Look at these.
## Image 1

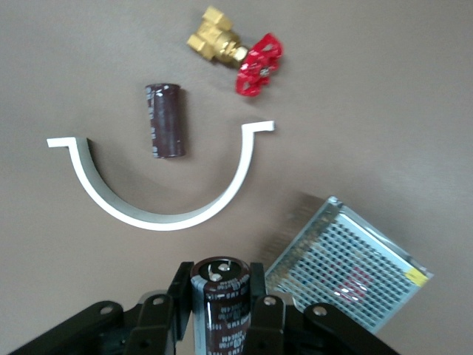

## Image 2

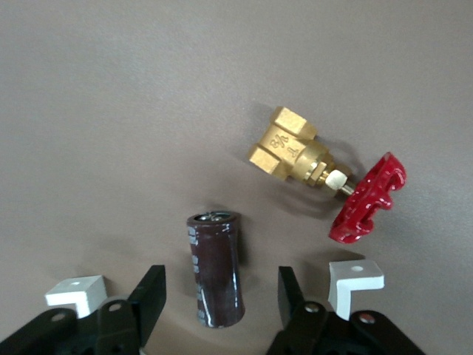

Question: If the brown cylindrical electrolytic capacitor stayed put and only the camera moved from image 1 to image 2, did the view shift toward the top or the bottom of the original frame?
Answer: The top

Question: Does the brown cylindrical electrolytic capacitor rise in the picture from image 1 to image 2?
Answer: No

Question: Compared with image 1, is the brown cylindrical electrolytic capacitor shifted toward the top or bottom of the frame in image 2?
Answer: Bottom

